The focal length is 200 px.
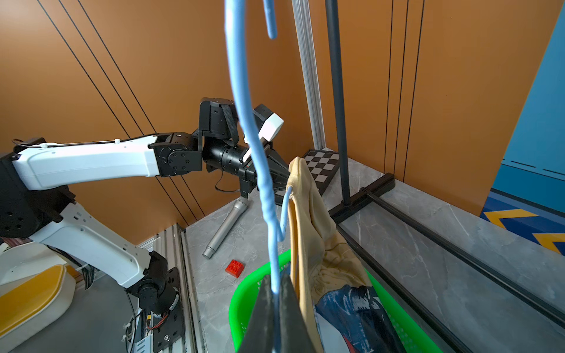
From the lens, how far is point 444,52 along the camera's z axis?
0.438m

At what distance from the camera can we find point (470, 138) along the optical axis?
466mm

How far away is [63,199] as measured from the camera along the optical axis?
353 mm

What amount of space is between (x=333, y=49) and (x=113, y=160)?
1.448 ft

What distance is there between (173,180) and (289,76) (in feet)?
1.920

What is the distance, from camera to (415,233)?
1.672ft

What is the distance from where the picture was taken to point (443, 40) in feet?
1.414

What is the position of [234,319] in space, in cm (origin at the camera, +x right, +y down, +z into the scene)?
(-7.9, 25.6, 36.9)

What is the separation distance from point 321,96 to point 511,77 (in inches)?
21.89

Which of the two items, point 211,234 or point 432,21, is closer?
point 432,21

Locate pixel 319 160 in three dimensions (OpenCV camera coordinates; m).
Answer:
(0.178, -0.047, 0.825)

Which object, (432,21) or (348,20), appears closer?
(432,21)

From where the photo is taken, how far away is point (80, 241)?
1.212ft

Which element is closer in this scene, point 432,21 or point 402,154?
point 432,21

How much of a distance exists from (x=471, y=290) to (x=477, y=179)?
0.252 meters

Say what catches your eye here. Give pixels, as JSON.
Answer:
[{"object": "hanger", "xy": [240, 91]}]

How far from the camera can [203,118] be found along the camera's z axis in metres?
0.350

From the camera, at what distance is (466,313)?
1.202ft
